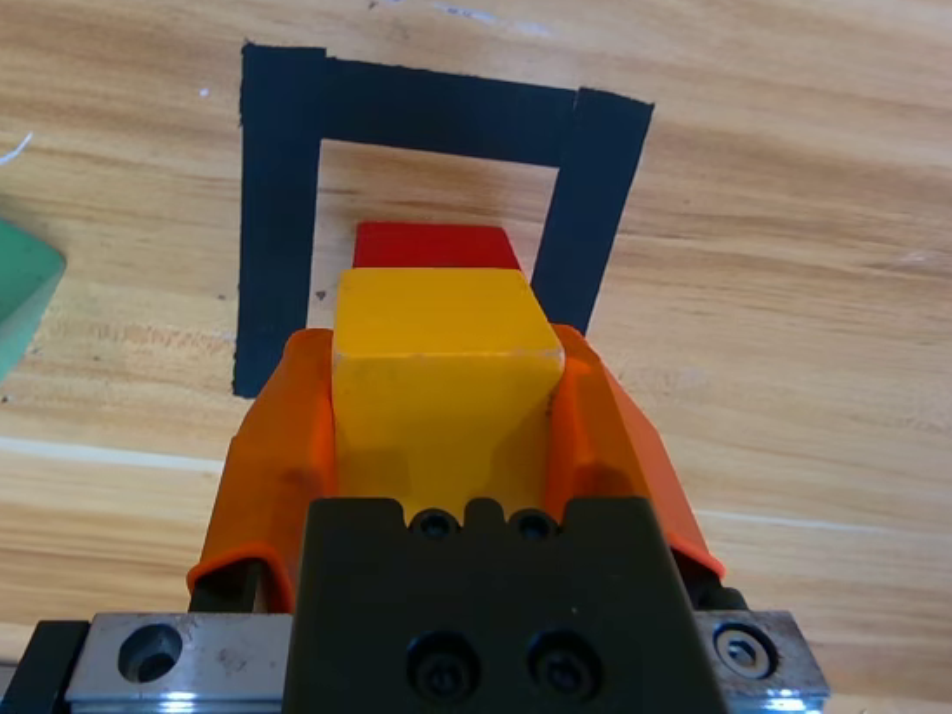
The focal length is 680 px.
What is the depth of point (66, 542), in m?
0.241
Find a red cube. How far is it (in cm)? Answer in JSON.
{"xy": [436, 245], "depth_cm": 17.1}
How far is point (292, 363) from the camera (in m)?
0.131
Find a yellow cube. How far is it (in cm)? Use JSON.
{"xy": [445, 376], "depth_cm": 12.0}
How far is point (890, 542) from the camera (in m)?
0.243
